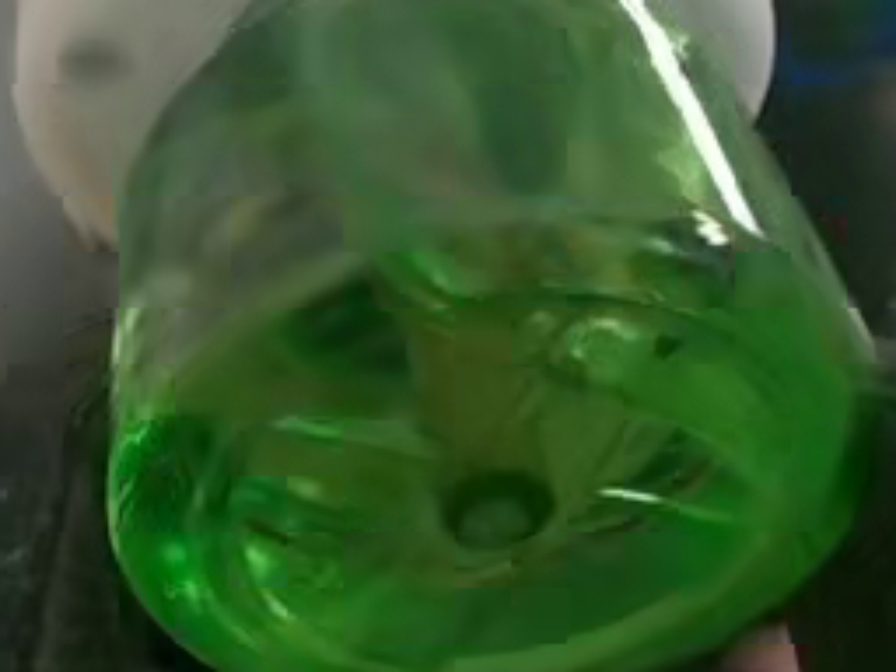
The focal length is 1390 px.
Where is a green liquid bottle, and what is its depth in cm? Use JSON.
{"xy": [495, 358], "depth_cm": 7.1}
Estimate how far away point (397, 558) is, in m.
0.079
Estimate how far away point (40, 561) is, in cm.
6.6
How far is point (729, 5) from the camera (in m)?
0.105
